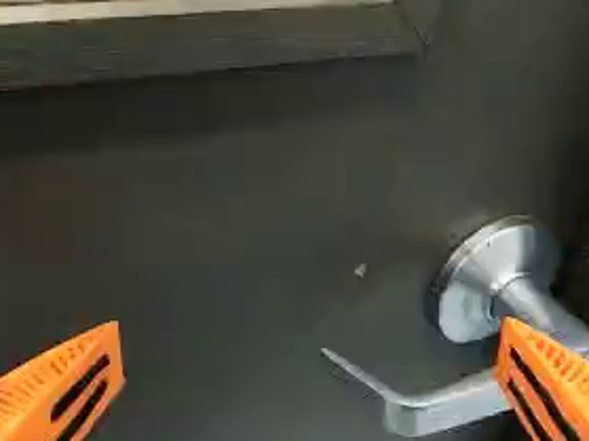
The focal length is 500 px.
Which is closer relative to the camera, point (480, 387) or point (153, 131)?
point (153, 131)

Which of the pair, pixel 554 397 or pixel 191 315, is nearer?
pixel 554 397

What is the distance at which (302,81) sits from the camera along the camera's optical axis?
203mm

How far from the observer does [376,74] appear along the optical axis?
214mm

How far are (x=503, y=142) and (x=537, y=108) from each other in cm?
2.4

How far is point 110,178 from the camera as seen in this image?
0.633 ft

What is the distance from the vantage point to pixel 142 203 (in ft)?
0.66

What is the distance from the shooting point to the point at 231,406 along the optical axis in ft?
0.91

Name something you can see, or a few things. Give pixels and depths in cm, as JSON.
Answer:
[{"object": "handle", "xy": [448, 406], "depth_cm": 23.0}]

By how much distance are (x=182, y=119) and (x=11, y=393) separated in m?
0.11

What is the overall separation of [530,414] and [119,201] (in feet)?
0.54

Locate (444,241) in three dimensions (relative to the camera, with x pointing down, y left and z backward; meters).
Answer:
(0.011, -0.083, -0.277)

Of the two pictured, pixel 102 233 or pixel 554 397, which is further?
pixel 102 233

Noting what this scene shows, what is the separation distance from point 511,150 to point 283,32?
14.6 centimetres

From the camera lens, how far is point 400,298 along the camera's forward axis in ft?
0.94

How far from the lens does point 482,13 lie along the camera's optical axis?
0.22 metres

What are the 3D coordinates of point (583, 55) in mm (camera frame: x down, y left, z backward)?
(-83, -145, -249)

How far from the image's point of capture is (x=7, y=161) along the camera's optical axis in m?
0.18
